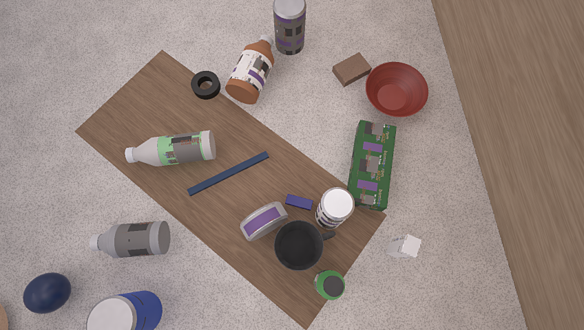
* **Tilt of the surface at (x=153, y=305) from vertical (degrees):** 0
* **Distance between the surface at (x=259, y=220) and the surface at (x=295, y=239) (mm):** 102
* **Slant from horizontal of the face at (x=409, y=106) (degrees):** 44
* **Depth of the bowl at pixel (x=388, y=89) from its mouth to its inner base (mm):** 34
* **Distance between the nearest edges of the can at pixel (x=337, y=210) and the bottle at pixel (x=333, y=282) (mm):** 74
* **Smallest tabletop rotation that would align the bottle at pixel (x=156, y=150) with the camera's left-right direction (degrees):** 8
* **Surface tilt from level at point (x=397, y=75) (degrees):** 45
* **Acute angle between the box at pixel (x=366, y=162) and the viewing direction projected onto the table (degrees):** 11
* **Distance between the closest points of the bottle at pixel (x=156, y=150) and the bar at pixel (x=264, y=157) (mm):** 30
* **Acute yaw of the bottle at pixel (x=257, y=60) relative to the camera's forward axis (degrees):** 20
